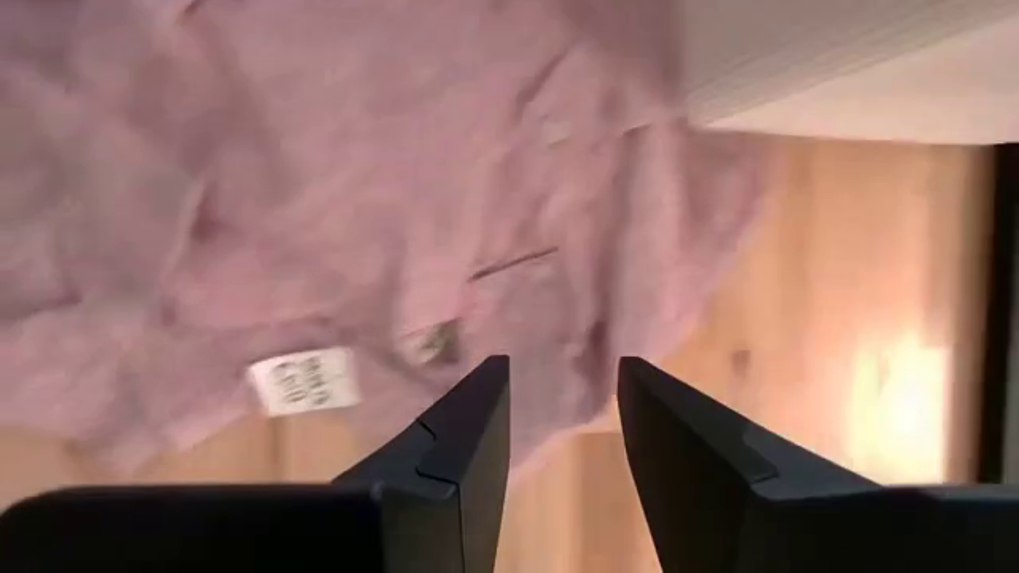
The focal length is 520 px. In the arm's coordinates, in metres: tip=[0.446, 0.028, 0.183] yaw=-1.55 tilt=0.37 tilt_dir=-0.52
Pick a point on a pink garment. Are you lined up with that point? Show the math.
Pink garment: at (312, 174)
Spot straight below the gripper: (470, 309)
Error right in the image ≈ -0.073 m
Error up in the image ≈ 0.063 m
Image right, in the arm's axes = (cos(yaw), sin(yaw)) = (cos(-1.55), sin(-1.55)) = (0.021, -1.000)
Image up, in the arm's axes = (-sin(yaw), cos(yaw)) = (1.000, 0.021)
Move = error right · image right + error up · image up = -0.073 · (0.021, -1.000) + 0.063 · (1.000, 0.021) = (0.061, 0.074) m
Goal = tip + move = (0.446, 0.028) + (0.061, 0.074) = (0.507, 0.102) m
Distance to move = √(0.061² + 0.074²) = 0.096 m
Lined up (within 0.02 m)? 0.096 ≥ 0.02, so no
